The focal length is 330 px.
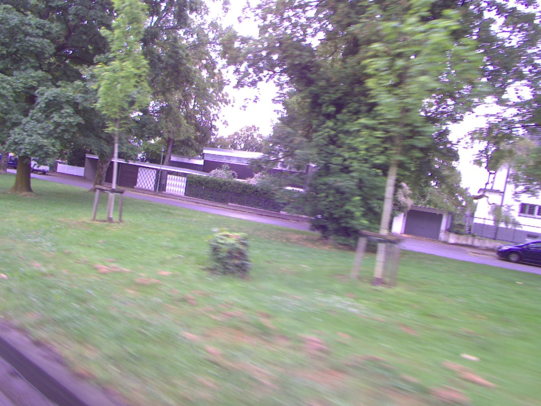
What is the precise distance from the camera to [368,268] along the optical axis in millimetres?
8036

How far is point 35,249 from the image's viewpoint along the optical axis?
612cm

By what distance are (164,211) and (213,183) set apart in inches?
762

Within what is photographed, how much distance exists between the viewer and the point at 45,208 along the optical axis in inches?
482

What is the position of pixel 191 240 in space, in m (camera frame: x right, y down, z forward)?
(-2.24, 1.03, 9.60)

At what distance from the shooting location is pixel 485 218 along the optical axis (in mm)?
28660

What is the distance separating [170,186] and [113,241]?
32.9 metres

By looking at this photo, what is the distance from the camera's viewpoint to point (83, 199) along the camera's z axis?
60.5 ft

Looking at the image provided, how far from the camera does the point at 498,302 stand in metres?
6.23

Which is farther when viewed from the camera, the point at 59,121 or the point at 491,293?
the point at 59,121

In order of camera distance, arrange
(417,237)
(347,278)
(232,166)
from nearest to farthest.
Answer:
(347,278)
(417,237)
(232,166)

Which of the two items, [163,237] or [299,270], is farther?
[163,237]

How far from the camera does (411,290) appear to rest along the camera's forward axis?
21.1 ft

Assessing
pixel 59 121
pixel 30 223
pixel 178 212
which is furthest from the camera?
pixel 178 212

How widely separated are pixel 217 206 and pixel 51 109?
19.5 metres

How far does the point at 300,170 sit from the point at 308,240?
12.7ft

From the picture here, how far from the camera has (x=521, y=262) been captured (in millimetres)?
19574

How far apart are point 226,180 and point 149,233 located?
25.6 m

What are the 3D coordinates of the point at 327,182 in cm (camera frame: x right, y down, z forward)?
(206, -69, 1193)

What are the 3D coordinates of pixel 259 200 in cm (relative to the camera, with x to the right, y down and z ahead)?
(-103, -25, 3336)

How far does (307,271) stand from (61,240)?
208 inches

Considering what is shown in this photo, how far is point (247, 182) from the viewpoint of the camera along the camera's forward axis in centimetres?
3493

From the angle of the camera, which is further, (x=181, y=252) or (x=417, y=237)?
(x=417, y=237)
